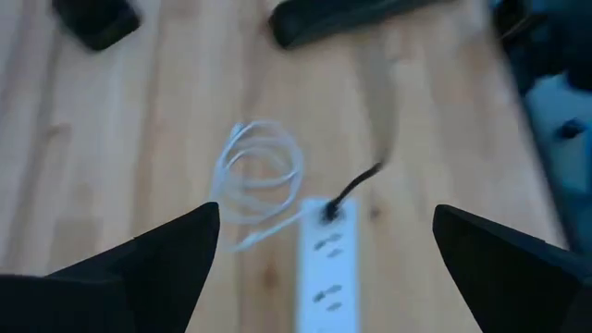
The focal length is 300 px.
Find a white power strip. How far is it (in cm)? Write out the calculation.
Position in the image: (327, 272)
Endpoints: (299, 265), (356, 265)
Apparent size = 356 - 299 = 57 px
True size ≈ 5.5 cm
Depth = focal length * true size / apparent size = 300 * 5.5 / 57 = 28.9 cm
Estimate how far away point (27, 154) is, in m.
0.320
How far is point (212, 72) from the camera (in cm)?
35.8
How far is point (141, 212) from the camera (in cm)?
30.2
